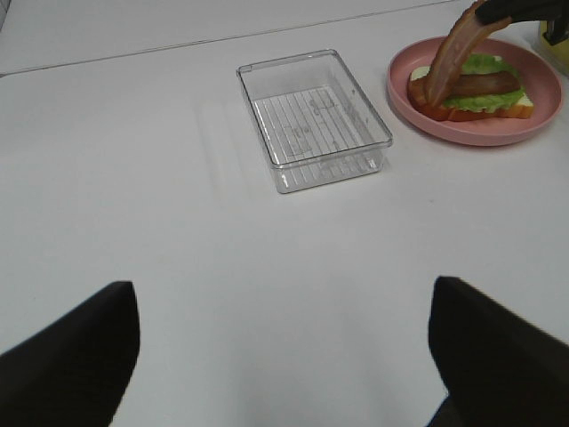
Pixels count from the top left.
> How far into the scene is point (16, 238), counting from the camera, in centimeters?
Roughly 44.8 centimeters.
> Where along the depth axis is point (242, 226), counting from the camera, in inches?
It's roughly 17.7 inches from the lens.
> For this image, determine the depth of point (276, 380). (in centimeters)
Somewhere near 34.7 centimeters.
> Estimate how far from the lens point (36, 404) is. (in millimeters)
About 73 millimeters from the camera.
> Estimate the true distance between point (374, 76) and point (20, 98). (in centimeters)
Straight line: 49.1 centimeters.
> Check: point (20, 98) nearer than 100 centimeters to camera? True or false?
True.
